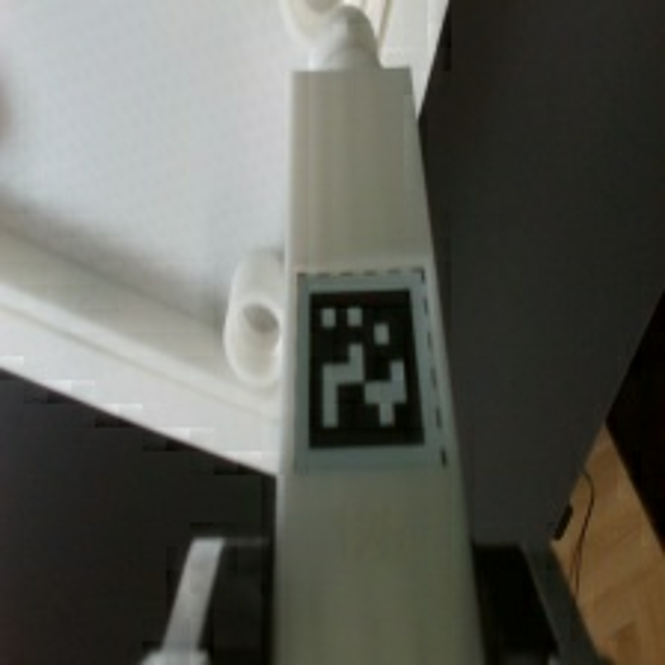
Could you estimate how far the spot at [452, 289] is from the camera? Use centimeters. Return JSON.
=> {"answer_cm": 26.1}
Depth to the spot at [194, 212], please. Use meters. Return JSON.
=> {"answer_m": 0.237}
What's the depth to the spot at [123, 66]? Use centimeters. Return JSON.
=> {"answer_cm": 21.5}
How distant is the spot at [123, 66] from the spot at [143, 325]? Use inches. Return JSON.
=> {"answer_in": 2.8}
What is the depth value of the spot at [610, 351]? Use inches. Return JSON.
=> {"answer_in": 10.9}
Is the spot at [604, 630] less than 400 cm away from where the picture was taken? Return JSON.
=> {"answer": true}
